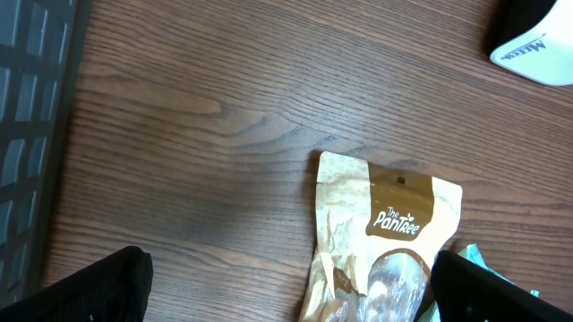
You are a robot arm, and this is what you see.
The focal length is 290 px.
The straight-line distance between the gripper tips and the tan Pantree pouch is 162 millimeters.
